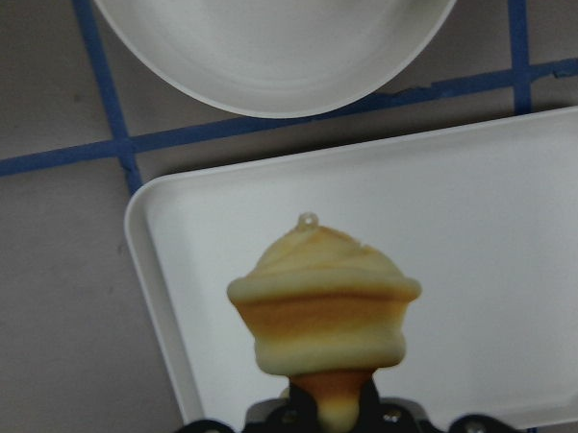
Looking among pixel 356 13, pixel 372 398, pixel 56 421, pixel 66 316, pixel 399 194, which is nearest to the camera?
pixel 372 398

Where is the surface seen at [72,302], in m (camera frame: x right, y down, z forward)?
(-0.147, 0.059, 0.304)

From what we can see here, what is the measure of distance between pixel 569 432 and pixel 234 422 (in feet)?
0.82

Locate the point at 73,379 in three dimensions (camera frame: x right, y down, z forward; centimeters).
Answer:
(-15.5, 11.8, 32.2)

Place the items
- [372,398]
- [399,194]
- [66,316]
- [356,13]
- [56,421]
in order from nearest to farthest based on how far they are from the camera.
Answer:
[372,398] < [356,13] < [399,194] < [66,316] < [56,421]

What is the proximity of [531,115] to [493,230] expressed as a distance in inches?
2.86

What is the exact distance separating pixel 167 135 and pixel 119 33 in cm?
6.3

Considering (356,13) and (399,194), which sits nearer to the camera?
(356,13)

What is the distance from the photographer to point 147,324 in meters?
0.31

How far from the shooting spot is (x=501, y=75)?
0.837 ft

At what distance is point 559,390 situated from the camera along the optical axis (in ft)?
1.02

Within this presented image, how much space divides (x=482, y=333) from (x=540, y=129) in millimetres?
138

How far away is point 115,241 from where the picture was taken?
0.953 ft

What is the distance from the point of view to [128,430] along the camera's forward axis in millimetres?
334

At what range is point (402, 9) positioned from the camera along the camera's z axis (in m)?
0.24

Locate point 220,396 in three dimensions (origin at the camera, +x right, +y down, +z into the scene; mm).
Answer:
(-49, 129, 321)

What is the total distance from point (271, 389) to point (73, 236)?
0.17 m

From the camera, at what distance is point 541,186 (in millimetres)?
272

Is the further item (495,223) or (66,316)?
(66,316)

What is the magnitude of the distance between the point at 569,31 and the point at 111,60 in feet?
0.85

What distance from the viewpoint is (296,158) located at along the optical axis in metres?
0.27

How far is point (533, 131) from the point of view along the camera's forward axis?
0.26 meters

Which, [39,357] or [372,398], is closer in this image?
[372,398]
